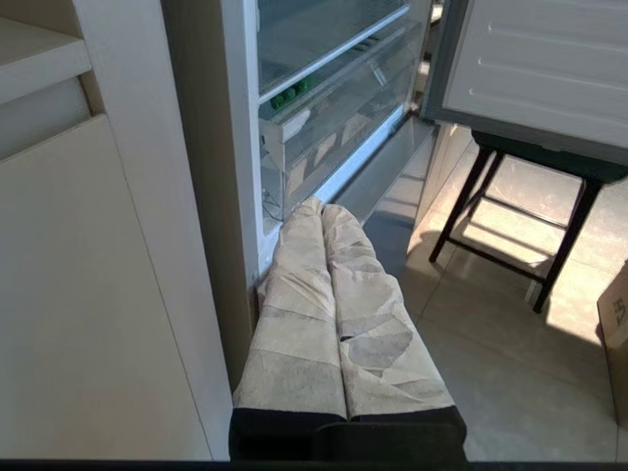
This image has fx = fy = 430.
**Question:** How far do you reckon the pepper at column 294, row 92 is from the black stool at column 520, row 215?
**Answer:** about 1.647 m

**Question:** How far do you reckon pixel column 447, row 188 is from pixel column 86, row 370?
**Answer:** about 1.834 m

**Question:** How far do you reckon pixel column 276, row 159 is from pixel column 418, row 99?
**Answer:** about 0.522 m

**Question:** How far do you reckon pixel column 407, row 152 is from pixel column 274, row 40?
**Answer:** about 0.407 m

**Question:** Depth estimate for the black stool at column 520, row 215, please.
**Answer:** about 1.867 m

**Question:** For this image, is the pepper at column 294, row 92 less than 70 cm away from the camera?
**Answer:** yes

